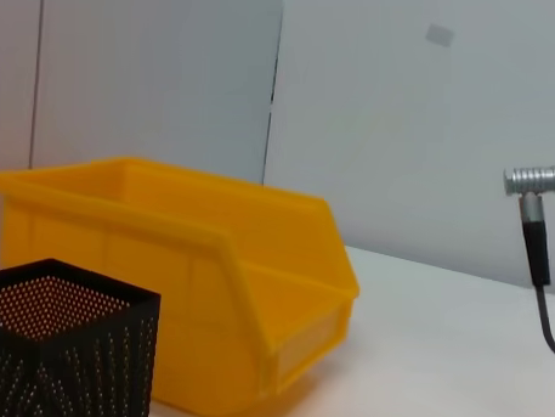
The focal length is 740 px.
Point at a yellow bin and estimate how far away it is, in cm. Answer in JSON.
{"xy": [177, 265], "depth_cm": 43.9}
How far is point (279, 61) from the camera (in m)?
0.933
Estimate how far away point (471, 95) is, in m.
0.858
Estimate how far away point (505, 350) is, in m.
0.629
